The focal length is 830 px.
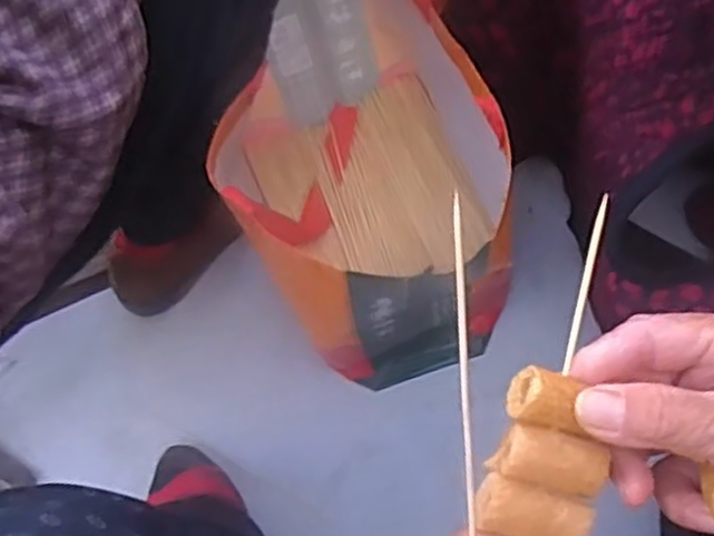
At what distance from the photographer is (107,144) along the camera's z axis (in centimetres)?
49.1

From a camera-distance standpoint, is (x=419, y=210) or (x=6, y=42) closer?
(x=6, y=42)

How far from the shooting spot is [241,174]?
2.719ft

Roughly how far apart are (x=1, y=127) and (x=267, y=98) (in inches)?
15.45

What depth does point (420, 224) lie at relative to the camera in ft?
2.654

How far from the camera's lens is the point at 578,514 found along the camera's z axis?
0.292 m

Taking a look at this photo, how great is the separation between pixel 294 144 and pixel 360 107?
7.6 centimetres

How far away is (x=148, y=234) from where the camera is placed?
0.842m

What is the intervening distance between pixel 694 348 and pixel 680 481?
54 millimetres

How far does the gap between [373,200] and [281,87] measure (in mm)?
141

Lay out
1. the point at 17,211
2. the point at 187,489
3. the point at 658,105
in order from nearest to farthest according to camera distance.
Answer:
the point at 17,211 < the point at 658,105 < the point at 187,489

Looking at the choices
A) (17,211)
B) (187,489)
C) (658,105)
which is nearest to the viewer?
(17,211)

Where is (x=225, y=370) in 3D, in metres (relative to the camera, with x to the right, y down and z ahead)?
(-0.136, 0.107, 0.883)

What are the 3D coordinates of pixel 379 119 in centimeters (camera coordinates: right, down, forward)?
(2.4, -14.9, 84.3)

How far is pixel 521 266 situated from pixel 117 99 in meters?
0.519

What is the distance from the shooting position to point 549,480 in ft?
0.955

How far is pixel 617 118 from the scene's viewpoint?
524 millimetres

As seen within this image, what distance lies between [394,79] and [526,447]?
2.001 ft

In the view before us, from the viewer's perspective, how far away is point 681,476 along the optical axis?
0.312 metres

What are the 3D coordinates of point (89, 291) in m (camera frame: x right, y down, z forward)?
(-0.265, 0.024, 0.857)

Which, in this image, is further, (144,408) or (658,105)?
(144,408)

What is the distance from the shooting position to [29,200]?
47.1 centimetres
